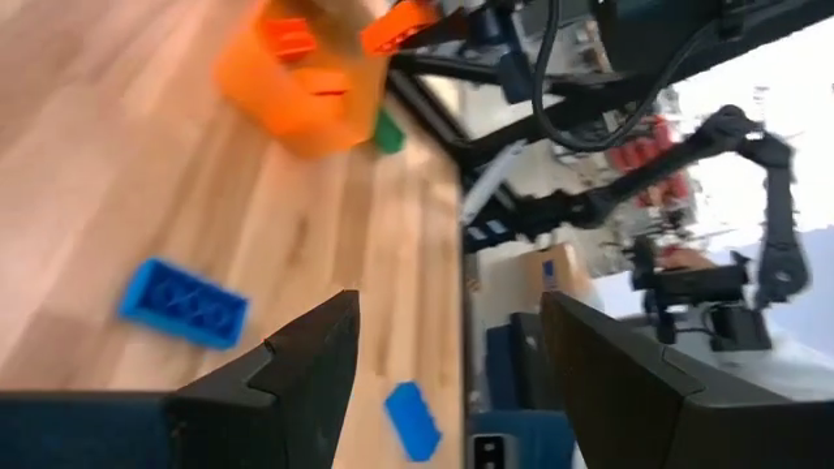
Query: Which way, left or right, should the small blue studded plastic brick at (175, 301) be dragged across the image to reach the green block at (388, 136)?
Result: right
Query: Judging by the picture, is the gripper right of the blue block at (407, 408) or left of it?
Result: right
Query: With the small blue studded plastic brick at (175, 301) as the destination, does the blue block at (407, 408) travel closer to the camera or farther from the camera?
Result: closer
Query: which direction in depth does the small blue studded plastic brick at (175, 301) travel to get to the green block at (388, 136): farther from the camera or closer to it?
Result: farther
Query: Take the blue block at (407, 408) as the reference point: in the frame, is the small blue studded plastic brick at (175, 301) up or down from it?
Result: up
Query: Judging by the image, which way, down or up, should the blue block at (407, 408) go to reach the green block at (388, 136)?
Result: up
